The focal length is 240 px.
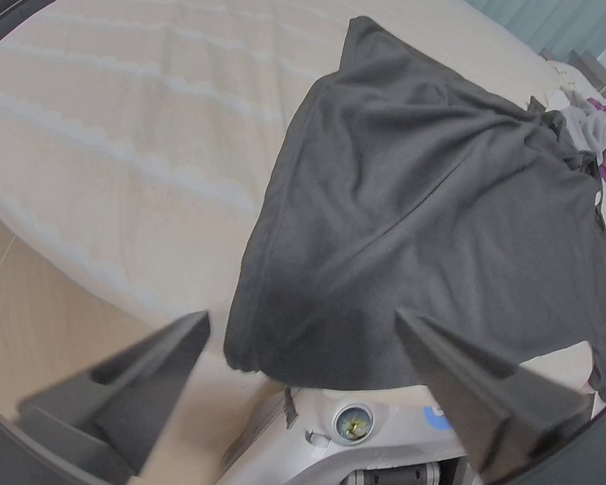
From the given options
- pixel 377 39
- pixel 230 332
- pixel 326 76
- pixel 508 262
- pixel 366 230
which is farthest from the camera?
pixel 377 39

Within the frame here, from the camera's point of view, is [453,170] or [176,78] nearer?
[176,78]

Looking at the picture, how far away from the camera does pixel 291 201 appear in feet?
0.505

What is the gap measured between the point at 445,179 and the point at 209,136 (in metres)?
0.193

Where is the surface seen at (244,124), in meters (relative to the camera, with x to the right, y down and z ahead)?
(-0.045, -0.087, 0.166)

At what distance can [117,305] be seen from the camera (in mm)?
134

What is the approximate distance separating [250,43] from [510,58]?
0.778 meters

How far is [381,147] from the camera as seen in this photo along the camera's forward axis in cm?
17.8

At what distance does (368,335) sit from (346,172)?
0.350ft

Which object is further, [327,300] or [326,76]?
[326,76]

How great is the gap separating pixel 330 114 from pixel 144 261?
0.171m

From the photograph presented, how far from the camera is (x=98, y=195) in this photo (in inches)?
5.06

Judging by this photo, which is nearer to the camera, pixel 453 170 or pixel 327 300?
pixel 327 300

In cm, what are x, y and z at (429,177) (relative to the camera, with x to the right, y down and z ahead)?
(10.4, -5.0, 18.0)

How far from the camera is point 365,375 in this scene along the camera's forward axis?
0.137 metres

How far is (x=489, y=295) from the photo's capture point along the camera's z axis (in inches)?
6.28

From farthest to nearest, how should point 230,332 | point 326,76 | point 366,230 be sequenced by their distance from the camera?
point 326,76, point 366,230, point 230,332

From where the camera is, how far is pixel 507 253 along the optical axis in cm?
17.8

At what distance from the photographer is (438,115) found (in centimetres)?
20.8

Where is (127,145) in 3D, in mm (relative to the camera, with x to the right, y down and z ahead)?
(-125, -63, 139)

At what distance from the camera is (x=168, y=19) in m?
0.184

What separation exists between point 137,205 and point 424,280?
189 mm

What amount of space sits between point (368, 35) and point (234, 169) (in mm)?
264
